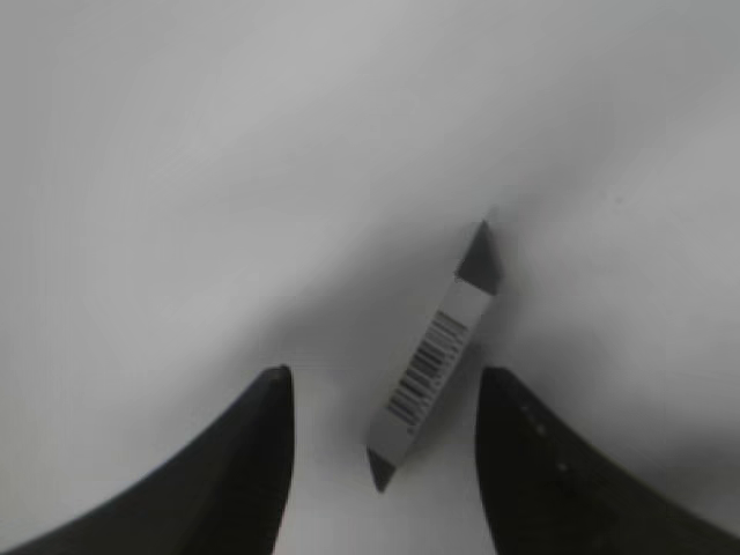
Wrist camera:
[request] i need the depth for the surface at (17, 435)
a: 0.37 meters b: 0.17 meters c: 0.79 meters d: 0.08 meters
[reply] b
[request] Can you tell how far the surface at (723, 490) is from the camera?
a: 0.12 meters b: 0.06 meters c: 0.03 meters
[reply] a
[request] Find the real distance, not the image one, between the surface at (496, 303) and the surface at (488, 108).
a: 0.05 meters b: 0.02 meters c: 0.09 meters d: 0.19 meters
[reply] a
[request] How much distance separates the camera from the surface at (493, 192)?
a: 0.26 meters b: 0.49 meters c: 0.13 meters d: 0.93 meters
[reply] c
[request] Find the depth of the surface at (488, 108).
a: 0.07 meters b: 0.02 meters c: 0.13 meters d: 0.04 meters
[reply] c
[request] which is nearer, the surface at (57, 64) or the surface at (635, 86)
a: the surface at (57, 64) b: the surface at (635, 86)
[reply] b
